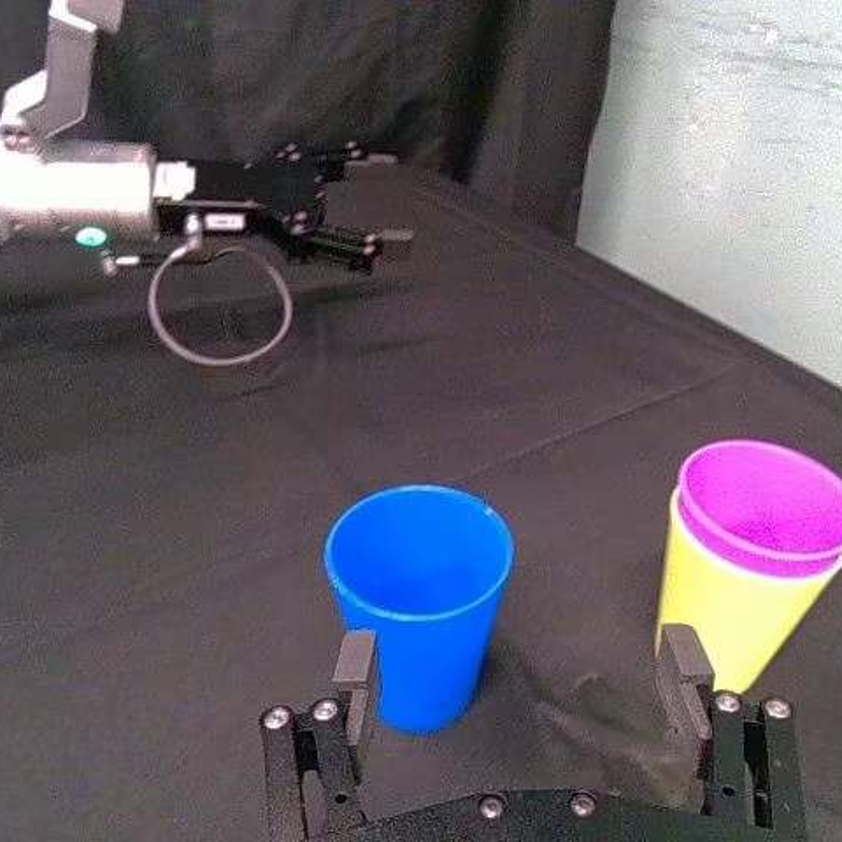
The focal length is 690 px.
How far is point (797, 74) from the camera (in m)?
0.72
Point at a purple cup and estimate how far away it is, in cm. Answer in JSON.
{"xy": [762, 504], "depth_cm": 28.2}
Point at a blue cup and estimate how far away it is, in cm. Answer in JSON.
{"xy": [420, 556], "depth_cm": 27.9}
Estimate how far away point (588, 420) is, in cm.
44.8
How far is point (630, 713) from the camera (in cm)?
28.0
